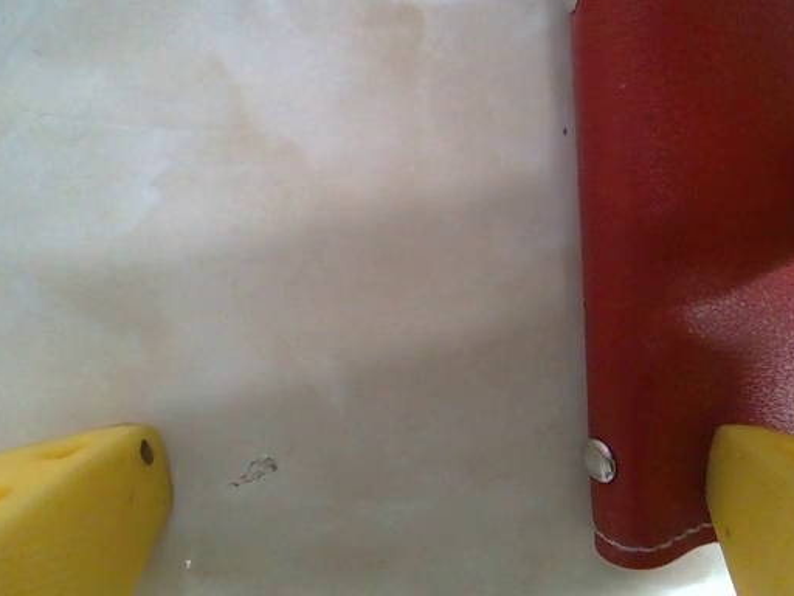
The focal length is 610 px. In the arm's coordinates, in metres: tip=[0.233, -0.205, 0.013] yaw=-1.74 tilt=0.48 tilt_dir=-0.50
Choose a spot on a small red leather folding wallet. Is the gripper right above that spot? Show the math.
Small red leather folding wallet: pixel (754, 14)
Where the gripper would land: (429, 442)
Error right in the image ≈ 0.043 m
Error up in the image ≈ 0.065 m
Image right, in the arm's axes = (cos(yaw), sin(yaw)) = (cos(-1.74), sin(-1.74)) = (-0.168, -0.986)
Image up, in the arm's axes = (-sin(yaw), cos(yaw)) = (0.986, -0.168)
Move = error right × image right + error up × image up = 0.043 × (-0.168, -0.986) + 0.065 × (0.986, -0.168) = (0.057, -0.053) m
New position = tip + move = (0.233, -0.205) + (0.057, -0.053) = (0.290, -0.258) m
Length of the move = √(0.057² + (-0.053)²) = 0.078 m
Lined up (within 0.02 m)? 0.078 ≥ 0.02, so no
